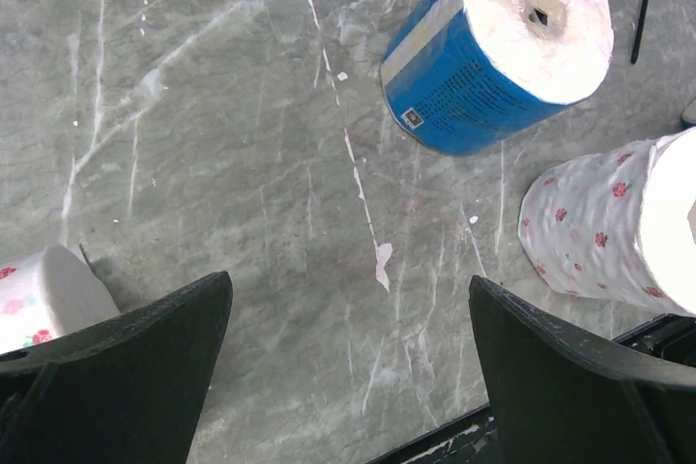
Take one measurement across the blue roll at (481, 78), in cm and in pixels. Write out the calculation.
Physical size ≈ 13.9 cm
Edge pixels: (381, 78), (603, 78)
Size in the image = 603 − 381 = 222 px
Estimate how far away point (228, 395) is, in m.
0.243
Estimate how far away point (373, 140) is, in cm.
29.5
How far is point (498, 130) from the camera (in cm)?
26.5
